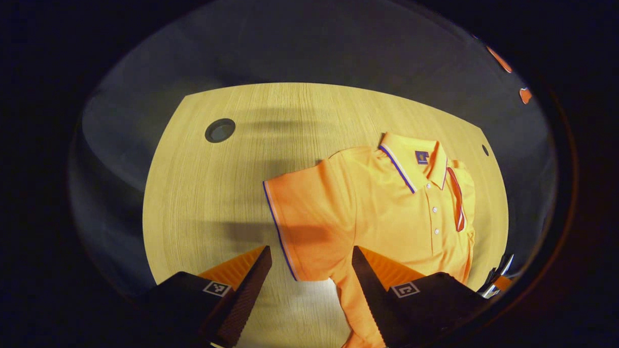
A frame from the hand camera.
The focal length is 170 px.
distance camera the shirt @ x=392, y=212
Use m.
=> 0.222
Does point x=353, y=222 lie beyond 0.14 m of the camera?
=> Yes
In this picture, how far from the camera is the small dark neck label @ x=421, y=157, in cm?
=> 27.0
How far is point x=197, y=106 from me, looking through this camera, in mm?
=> 276
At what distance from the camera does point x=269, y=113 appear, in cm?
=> 27.9
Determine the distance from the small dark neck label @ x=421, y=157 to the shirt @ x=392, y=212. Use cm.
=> 15.3
